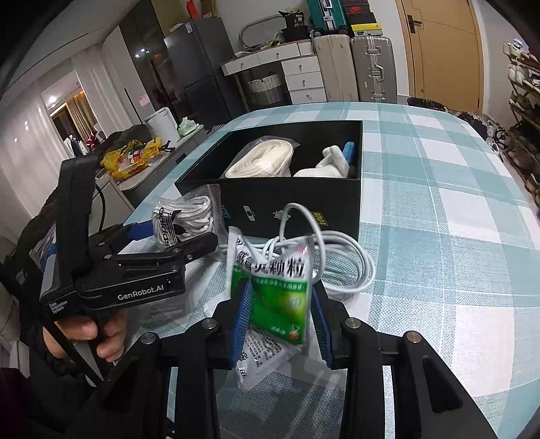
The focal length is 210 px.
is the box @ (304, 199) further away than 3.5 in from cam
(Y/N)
Y
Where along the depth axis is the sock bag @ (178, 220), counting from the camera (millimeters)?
Roughly 183 mm from the viewpoint.
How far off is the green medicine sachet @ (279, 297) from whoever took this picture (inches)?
I'd estimate 4.4 in.
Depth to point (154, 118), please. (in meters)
Roughly 0.812 m from the viewpoint.
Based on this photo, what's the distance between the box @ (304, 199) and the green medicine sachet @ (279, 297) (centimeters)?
Somewhere around 7.3 cm.
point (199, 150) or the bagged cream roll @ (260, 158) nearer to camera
Pretty sure it's the bagged cream roll @ (260, 158).
